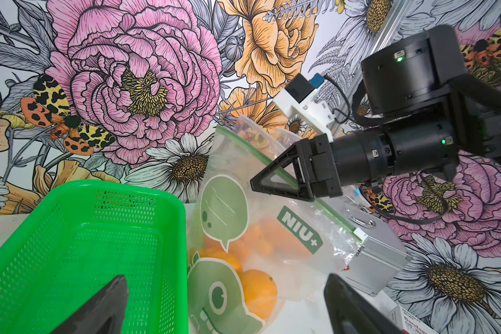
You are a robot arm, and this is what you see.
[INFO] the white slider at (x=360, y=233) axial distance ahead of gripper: 13 cm
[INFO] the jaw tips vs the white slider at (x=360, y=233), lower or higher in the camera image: lower
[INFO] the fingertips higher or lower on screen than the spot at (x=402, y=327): higher
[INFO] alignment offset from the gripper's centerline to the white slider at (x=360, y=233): 16 cm to the right, 9 cm down
